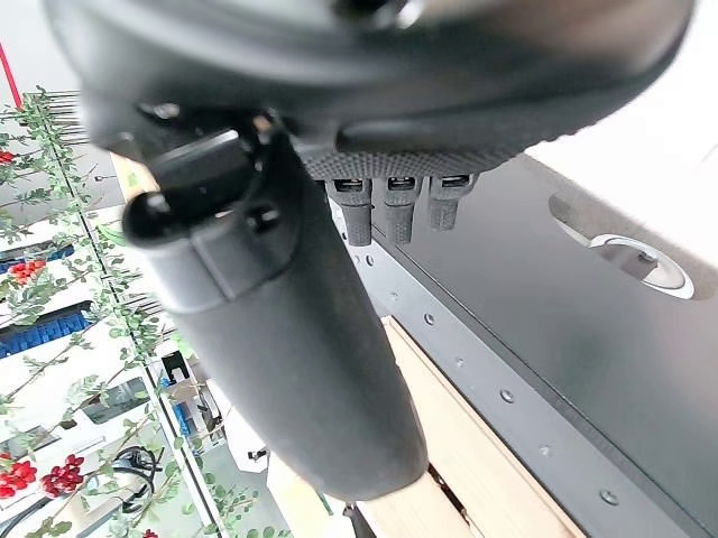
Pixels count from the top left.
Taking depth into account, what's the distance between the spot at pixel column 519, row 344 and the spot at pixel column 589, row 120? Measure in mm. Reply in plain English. The distance separating the spot at pixel column 519, row 344 and the spot at pixel column 589, row 120 is roughly 282 mm.
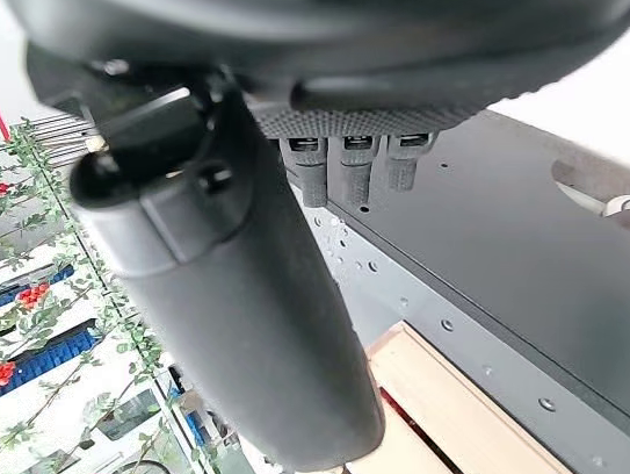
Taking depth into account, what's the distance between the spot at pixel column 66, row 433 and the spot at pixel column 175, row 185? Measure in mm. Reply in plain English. The distance separating the spot at pixel column 66, row 433 and the spot at pixel column 175, row 185 is roughly 1127 mm.
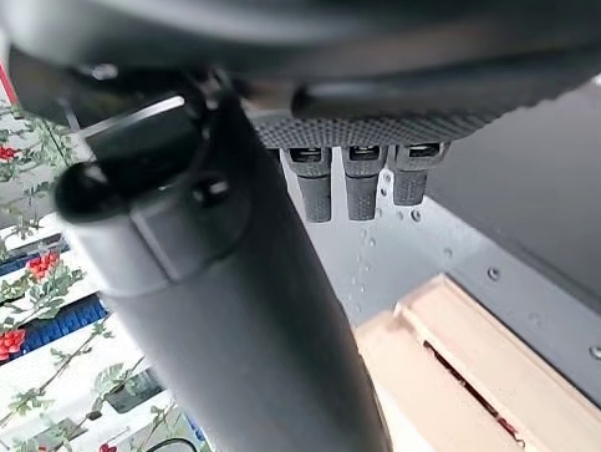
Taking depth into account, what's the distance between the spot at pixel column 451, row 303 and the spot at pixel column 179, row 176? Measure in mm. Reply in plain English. The distance separating the spot at pixel column 451, row 303 and the spot at pixel column 179, row 176 is roughly 354 mm.
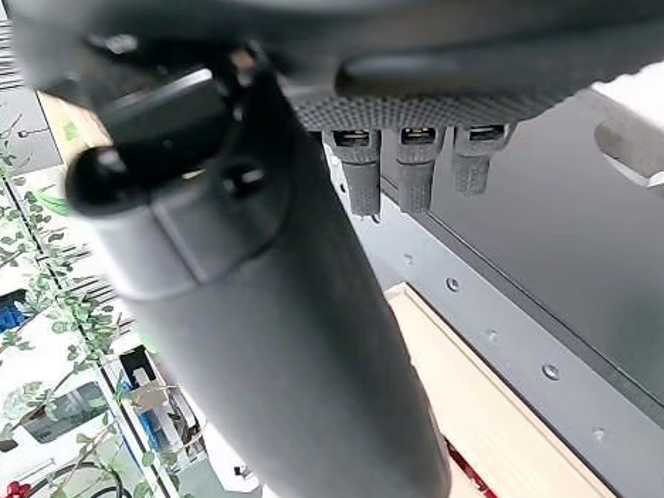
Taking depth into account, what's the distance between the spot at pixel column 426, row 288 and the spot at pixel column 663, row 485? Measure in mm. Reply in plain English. The distance separating the spot at pixel column 426, row 288 and the spot at pixel column 663, row 485 is roughly 204 mm.
